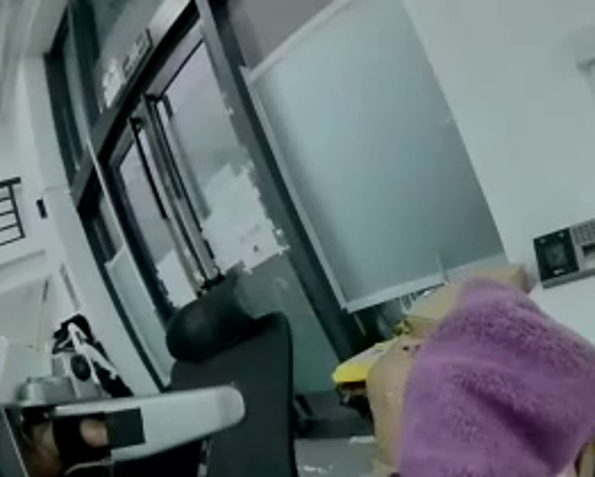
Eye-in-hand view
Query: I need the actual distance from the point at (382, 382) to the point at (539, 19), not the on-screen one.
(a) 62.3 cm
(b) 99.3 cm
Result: b
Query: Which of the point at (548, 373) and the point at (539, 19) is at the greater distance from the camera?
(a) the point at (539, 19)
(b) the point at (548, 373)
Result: a
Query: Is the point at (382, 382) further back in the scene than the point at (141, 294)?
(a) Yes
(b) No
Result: b
